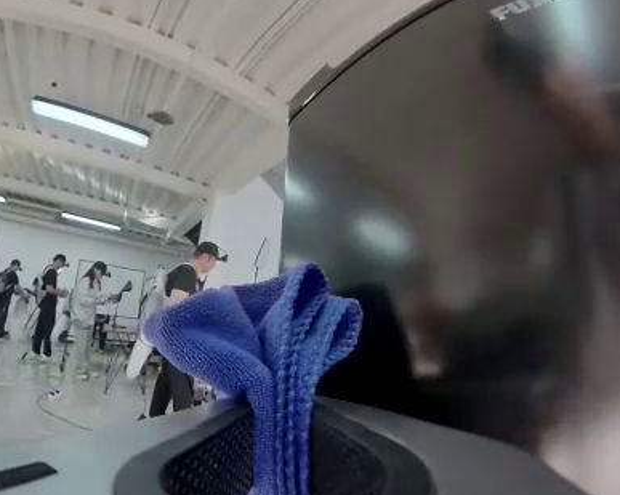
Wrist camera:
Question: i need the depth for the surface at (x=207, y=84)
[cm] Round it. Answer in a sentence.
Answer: The distance between the lens and the surface at (x=207, y=84) is 162 centimetres.

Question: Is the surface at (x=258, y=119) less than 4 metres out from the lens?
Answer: Yes

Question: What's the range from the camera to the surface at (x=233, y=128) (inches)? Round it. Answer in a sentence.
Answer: The z-distance from the camera to the surface at (x=233, y=128) is 94 inches.

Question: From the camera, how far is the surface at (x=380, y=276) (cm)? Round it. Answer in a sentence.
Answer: From the viewpoint of this photo, the surface at (x=380, y=276) is 11 centimetres away.

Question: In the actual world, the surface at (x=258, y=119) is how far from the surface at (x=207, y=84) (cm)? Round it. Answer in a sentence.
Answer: In the real scene, the surface at (x=258, y=119) and the surface at (x=207, y=84) are separated by 73 centimetres, point to point.

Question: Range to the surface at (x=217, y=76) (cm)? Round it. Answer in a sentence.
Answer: Looking through the camera, the surface at (x=217, y=76) is about 160 centimetres away.

